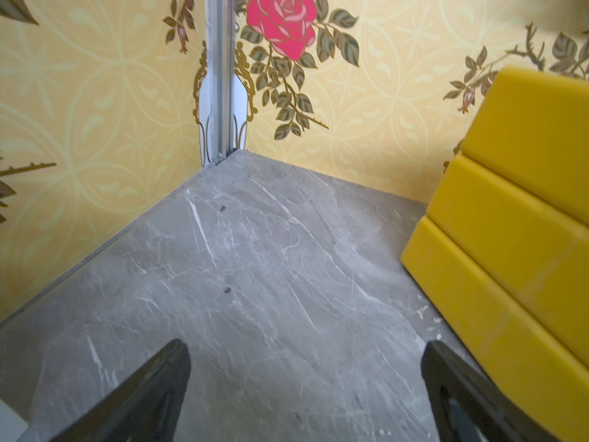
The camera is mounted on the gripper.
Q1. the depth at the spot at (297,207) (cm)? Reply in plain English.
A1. Its depth is about 39.9 cm.

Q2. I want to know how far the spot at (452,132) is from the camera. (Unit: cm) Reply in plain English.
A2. Roughly 44.2 cm.

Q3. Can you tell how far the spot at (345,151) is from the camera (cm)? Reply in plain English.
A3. Roughly 50.7 cm.

